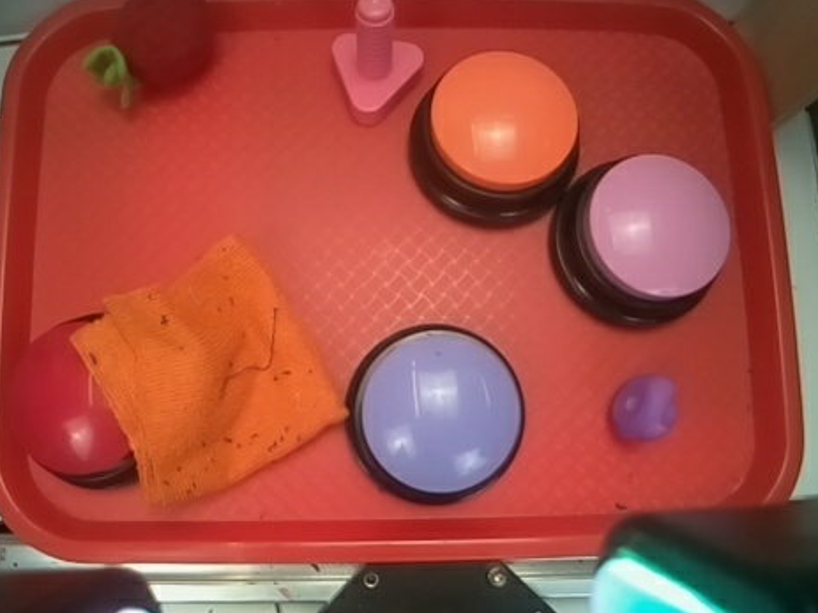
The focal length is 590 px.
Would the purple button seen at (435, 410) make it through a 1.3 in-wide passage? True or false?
false
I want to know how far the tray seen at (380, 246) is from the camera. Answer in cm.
30 cm
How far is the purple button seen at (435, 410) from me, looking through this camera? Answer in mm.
260 mm
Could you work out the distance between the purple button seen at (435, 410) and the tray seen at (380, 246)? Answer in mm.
94 mm
